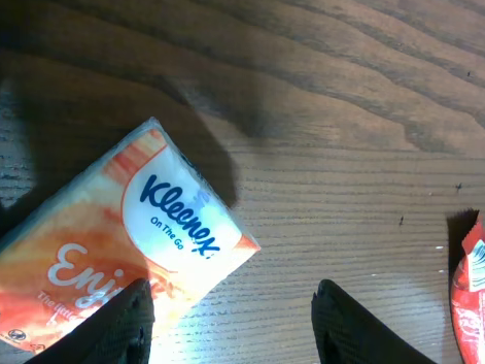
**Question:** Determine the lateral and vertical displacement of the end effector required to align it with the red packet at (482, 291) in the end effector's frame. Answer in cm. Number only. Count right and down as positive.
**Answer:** [14.2, 6.6]

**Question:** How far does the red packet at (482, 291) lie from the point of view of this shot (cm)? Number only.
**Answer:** 18.5

